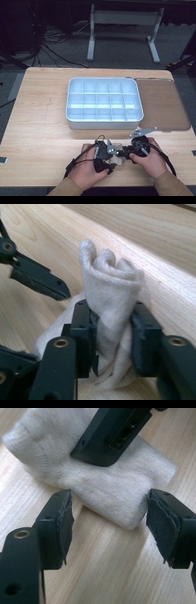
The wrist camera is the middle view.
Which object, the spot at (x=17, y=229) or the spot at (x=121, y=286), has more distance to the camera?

Probably the spot at (x=17, y=229).

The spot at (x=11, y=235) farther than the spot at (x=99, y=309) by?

By about 129 mm.

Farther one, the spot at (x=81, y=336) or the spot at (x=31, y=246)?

The spot at (x=31, y=246).

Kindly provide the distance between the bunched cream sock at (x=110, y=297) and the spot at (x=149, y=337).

25 mm

